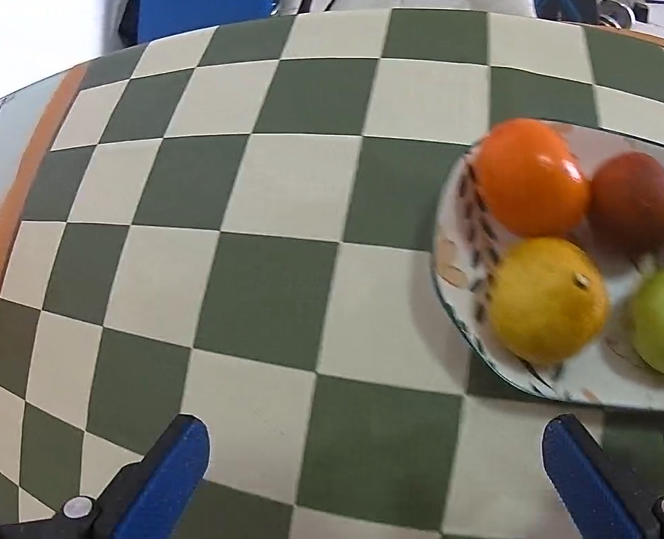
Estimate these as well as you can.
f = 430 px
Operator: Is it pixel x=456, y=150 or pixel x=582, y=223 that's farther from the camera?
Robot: pixel x=456, y=150
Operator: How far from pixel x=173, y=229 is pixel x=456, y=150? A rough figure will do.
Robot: 0.19 metres
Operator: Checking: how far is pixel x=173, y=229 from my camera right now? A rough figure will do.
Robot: 0.27 metres
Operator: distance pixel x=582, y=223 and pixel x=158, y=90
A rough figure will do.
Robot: 0.34 metres
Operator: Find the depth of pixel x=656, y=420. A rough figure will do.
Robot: 0.17 metres
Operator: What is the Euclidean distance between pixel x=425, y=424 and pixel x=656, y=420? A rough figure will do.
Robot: 0.13 metres
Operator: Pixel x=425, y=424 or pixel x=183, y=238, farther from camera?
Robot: pixel x=183, y=238
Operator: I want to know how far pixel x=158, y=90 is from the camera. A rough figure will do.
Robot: 0.33 metres
